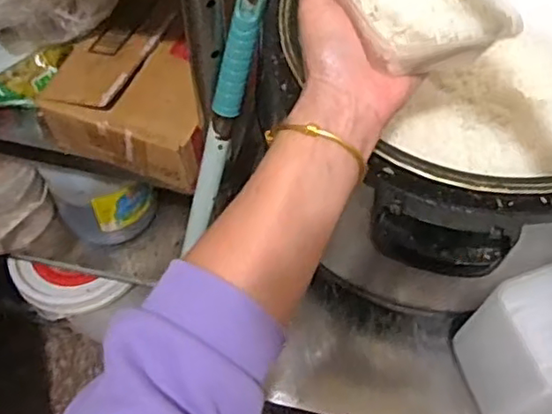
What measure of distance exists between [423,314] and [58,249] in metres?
0.711

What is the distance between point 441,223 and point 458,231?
0.014 m

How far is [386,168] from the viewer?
0.478 m

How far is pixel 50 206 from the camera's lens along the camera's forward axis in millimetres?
1093

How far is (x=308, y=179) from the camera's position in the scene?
35.8cm

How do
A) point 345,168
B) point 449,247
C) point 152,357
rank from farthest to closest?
point 449,247 → point 345,168 → point 152,357

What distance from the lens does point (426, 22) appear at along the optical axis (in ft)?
1.169

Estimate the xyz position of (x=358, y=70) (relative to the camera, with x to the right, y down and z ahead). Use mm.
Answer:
(50, -82, 371)

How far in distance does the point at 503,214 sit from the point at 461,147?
7.5 cm

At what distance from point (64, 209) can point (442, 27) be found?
2.782ft

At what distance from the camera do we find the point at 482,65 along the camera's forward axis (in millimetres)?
560

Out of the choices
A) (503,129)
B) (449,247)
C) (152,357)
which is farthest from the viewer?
(503,129)

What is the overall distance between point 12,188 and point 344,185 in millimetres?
808

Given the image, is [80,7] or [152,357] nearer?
[152,357]

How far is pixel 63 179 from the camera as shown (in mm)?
1049

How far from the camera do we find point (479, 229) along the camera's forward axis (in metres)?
0.450

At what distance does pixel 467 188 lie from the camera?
1.488 feet

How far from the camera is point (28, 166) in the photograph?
3.368 ft

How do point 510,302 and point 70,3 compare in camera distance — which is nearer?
point 510,302

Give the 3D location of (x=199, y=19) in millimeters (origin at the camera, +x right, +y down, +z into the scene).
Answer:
(-69, -170, 571)

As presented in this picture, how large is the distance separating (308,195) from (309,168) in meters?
0.015

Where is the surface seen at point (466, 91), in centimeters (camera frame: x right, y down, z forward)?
(16.9, -10.3, 54.5)
